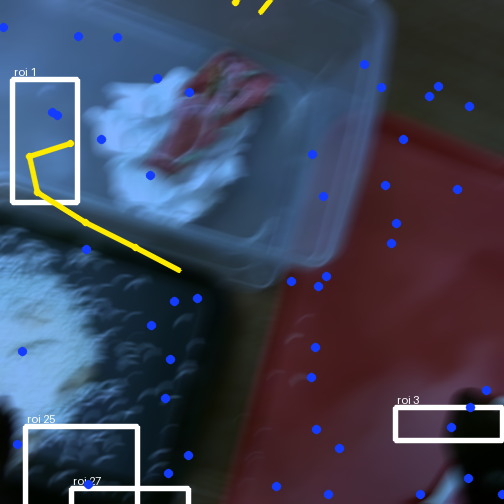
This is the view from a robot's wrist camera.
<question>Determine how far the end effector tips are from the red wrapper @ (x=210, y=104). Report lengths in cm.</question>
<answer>Estimated at 28.3 centimetres.</answer>
